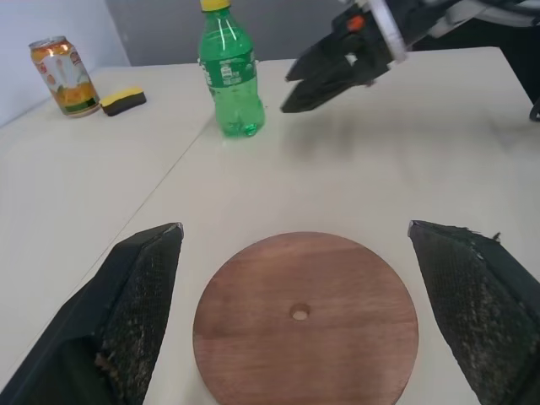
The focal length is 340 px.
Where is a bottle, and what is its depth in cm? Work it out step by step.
Pixel: (225, 46)
Endpoints: (203, 72), (255, 63)
Apparent size = √((255 - 203)² + (72 - 63)²) = 53 px
Actual size ≈ 5.9 cm
Distance from the camera = focal length × actual size / apparent size = 340 × 5.9 / 53 = 37.8 cm
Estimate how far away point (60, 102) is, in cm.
53.0
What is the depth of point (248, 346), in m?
0.198
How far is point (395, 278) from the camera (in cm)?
21.6
